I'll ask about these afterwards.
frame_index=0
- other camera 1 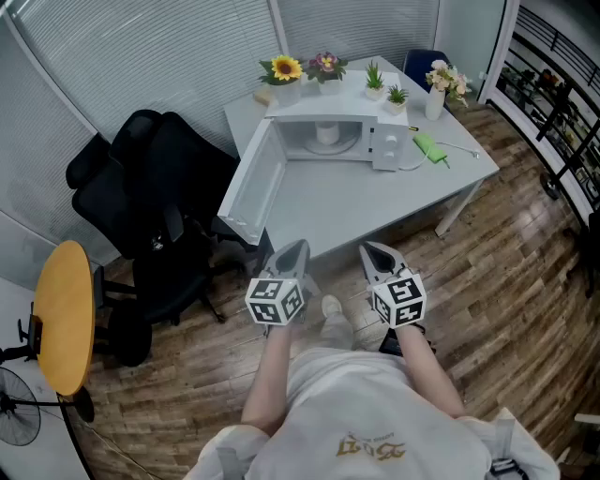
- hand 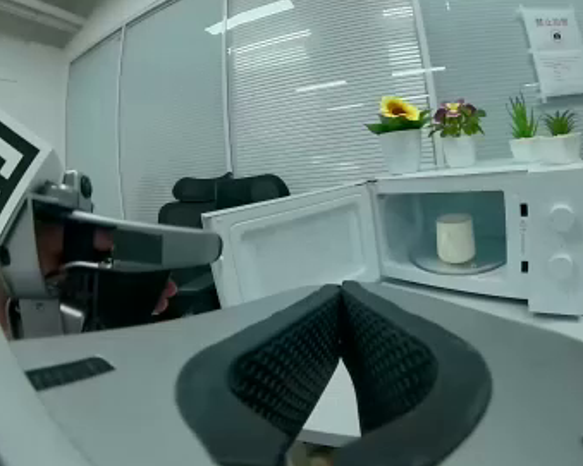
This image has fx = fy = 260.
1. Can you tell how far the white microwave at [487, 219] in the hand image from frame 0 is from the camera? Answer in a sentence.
The white microwave at [487, 219] in the hand image from frame 0 appears at a camera distance of 58.6 cm.
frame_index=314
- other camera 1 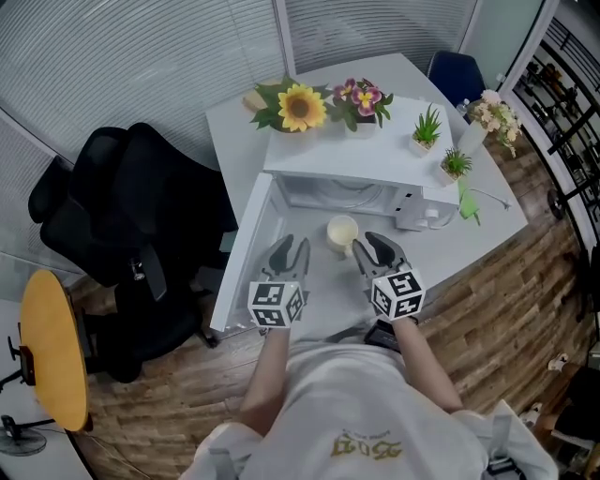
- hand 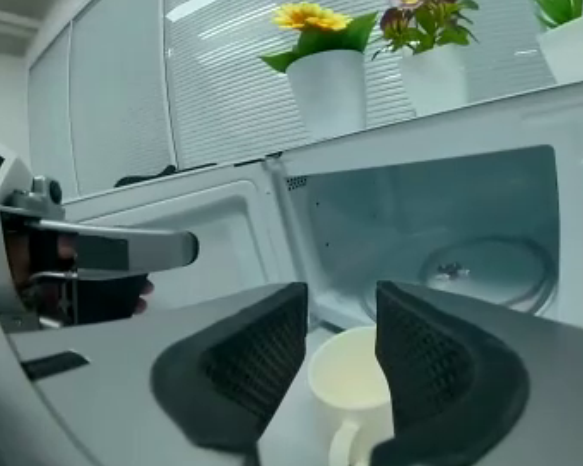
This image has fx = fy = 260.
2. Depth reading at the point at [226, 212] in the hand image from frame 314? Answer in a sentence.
The camera is separated from the point at [226, 212] in the hand image from frame 314 by 31.0 cm.
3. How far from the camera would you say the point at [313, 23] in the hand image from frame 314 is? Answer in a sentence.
The depth of the point at [313, 23] in the hand image from frame 314 is 22.0 cm.
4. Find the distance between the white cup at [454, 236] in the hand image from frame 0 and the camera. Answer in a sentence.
The photo places the white cup at [454, 236] in the hand image from frame 0 at a depth of 47.8 cm.
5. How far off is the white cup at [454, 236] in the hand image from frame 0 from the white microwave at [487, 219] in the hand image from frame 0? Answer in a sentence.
distance from the white microwave at [487, 219] in the hand image from frame 0 to the white cup at [454, 236] in the hand image from frame 0 is roughly 22.1 cm
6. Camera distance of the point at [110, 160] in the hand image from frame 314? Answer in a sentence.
The estimated depth of the point at [110, 160] in the hand image from frame 314 from the camera is 139.5 cm.
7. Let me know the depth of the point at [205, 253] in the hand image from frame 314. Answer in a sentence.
The distance from the camera to the point at [205, 253] in the hand image from frame 314 is 30.8 cm.
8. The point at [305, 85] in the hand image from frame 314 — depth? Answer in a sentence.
From where the picture was taken, the point at [305, 85] in the hand image from frame 314 is about 26.9 cm away.
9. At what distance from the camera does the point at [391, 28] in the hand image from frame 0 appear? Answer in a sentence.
Along the camera's viewing axis, the point at [391, 28] in the hand image from frame 0 is 91.0 cm out.
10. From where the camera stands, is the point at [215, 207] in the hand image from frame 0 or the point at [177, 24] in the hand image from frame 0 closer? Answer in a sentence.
Of the point at [215, 207] in the hand image from frame 0 and the point at [177, 24] in the hand image from frame 0, the one in front from the camera's view is the point at [215, 207] in the hand image from frame 0.
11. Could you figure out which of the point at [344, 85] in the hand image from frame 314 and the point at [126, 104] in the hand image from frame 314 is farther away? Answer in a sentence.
Between the point at [344, 85] in the hand image from frame 314 and the point at [126, 104] in the hand image from frame 314, the more distant from the lens is the point at [126, 104] in the hand image from frame 314.
